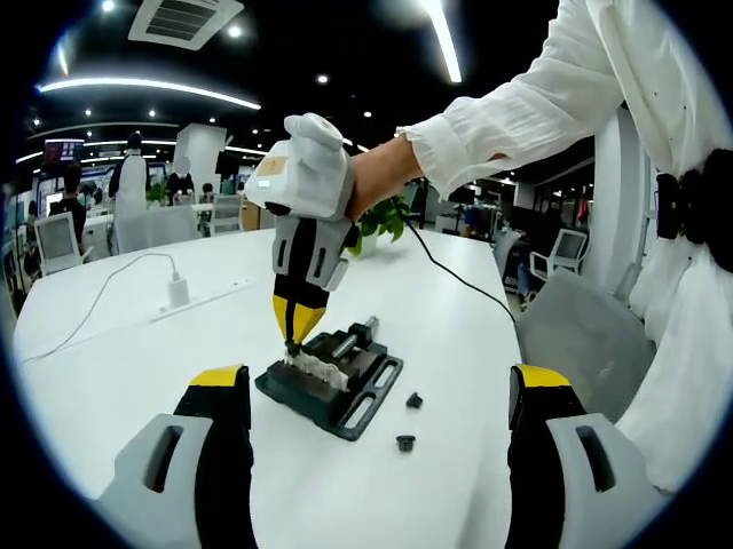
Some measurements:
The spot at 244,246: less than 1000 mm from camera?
Yes.
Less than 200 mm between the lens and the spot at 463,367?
No.
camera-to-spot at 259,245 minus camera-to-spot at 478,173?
669 mm.
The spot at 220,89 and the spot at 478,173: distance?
4696 mm.
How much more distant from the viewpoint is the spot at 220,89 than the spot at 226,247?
1849 mm.
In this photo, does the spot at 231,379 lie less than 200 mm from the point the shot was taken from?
Yes.
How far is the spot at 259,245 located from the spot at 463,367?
849 mm.
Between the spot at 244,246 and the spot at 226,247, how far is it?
77 mm.
